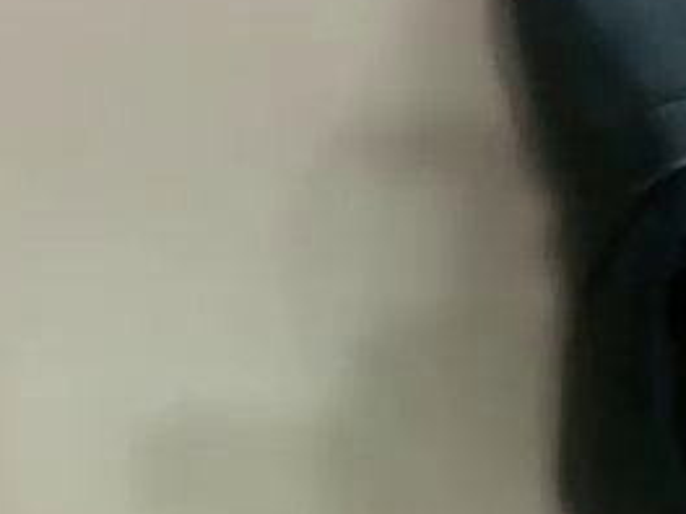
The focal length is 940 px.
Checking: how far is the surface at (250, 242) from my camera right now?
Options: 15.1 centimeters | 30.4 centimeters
30.4 centimeters
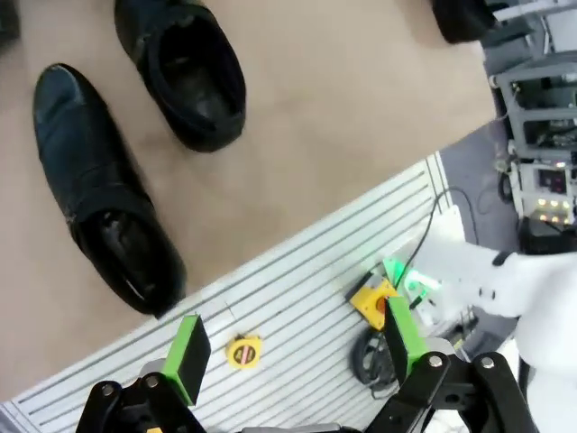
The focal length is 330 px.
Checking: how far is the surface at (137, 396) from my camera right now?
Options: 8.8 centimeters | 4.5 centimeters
8.8 centimeters
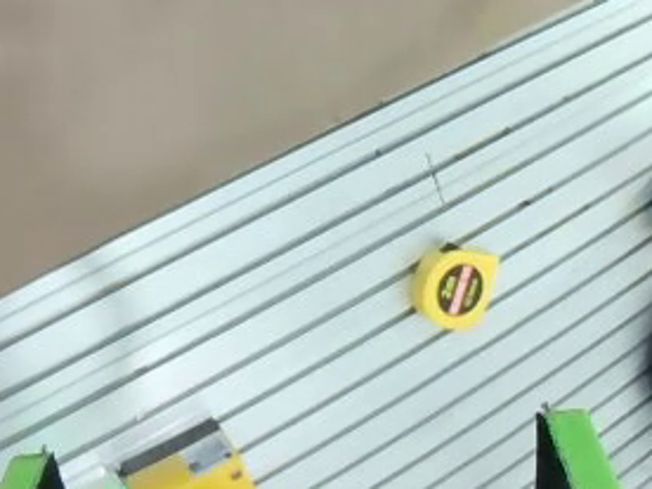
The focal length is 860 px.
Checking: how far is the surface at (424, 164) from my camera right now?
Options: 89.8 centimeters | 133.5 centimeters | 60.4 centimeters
60.4 centimeters
